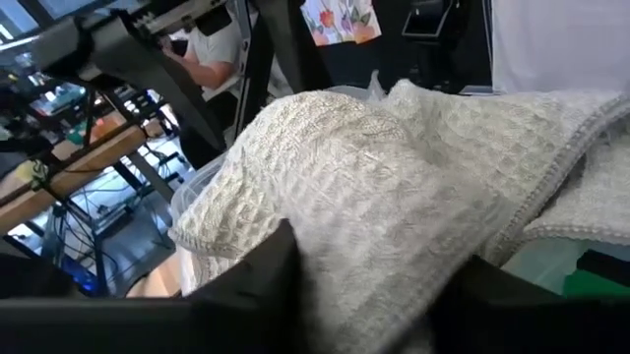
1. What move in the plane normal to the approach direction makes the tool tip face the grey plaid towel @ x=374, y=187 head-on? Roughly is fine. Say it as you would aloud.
Right zero centimetres, then up three centimetres.
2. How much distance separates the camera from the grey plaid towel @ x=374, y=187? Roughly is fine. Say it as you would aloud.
Eight centimetres.
